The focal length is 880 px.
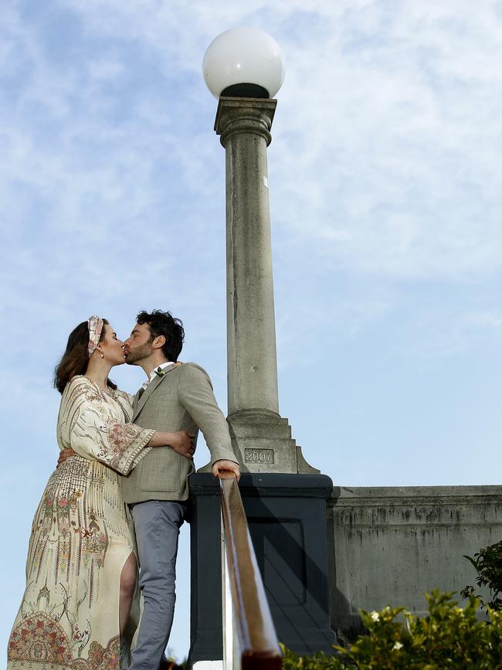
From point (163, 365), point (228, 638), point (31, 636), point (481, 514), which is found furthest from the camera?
point (481, 514)

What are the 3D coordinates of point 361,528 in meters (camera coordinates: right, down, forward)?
(0.82, 1.44, 6.56)

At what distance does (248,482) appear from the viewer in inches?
176

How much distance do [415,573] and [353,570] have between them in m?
0.47

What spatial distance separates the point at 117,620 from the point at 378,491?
2960mm

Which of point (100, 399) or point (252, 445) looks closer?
point (100, 399)

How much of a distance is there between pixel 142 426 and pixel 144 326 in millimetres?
622

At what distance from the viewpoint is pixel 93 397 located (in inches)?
181

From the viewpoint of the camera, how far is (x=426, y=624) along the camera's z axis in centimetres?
266

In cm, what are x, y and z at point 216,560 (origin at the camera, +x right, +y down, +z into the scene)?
(-17, 111, 436)

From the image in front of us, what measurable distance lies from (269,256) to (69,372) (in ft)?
11.6

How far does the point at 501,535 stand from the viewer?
6.67 metres

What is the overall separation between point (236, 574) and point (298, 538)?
7.44 feet

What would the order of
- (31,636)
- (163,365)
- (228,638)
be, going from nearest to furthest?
(228,638) → (31,636) → (163,365)

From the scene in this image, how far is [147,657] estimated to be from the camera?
3.93 meters

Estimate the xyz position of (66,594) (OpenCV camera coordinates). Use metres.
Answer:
(-0.86, 1.21, 4.12)

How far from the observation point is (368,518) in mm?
6590

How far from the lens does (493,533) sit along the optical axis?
6.66 metres

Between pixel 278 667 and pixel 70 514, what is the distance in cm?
267

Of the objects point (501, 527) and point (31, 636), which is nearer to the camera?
point (31, 636)

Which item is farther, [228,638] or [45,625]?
[45,625]

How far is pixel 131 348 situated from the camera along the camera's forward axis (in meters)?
4.88

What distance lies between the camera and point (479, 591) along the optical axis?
6.29 m
